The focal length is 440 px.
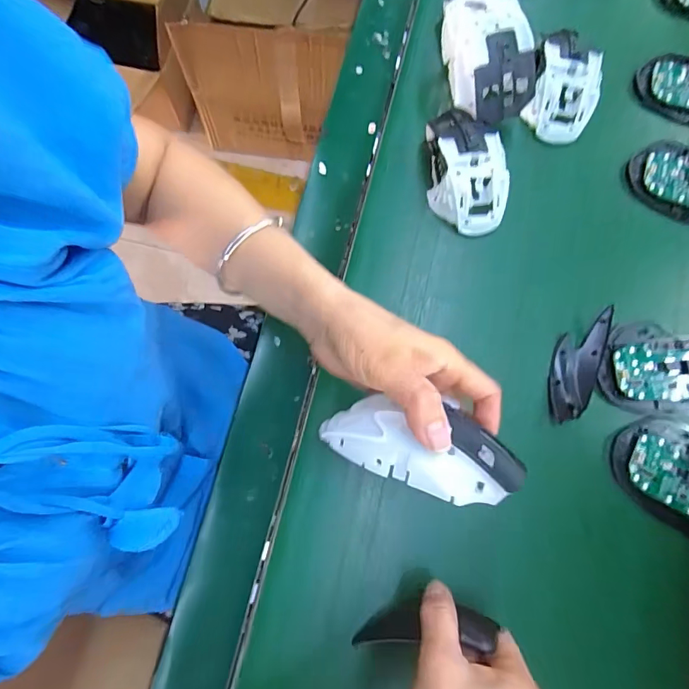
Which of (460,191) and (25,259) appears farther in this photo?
(460,191)

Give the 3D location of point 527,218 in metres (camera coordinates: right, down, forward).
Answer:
(0.184, -0.128, 0.458)

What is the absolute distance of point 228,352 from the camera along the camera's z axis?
1.672 ft

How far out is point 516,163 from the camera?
43.9 centimetres

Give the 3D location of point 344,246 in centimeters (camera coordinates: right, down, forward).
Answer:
(-0.1, -8.7, 39.1)

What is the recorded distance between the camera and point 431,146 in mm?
403

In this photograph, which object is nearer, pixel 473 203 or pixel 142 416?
pixel 142 416

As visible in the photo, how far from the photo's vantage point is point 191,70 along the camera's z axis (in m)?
0.987

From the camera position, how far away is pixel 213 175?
329 millimetres

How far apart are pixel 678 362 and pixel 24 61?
46.4cm

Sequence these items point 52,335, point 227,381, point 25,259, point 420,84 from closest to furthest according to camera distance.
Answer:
point 25,259 → point 52,335 → point 420,84 → point 227,381

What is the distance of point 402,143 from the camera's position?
1.373ft

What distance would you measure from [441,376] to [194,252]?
8.71 inches

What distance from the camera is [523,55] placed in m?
0.376

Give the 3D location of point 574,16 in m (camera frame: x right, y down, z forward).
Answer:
(0.231, -0.332, 0.460)

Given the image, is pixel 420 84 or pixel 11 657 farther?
pixel 420 84

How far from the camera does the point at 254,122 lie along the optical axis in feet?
3.616

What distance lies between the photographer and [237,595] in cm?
32.0

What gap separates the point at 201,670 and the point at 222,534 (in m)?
0.092

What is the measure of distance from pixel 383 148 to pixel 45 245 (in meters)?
0.317

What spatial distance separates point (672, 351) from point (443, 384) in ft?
0.734

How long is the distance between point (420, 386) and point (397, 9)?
1.332ft

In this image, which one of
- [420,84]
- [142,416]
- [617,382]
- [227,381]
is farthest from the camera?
[227,381]
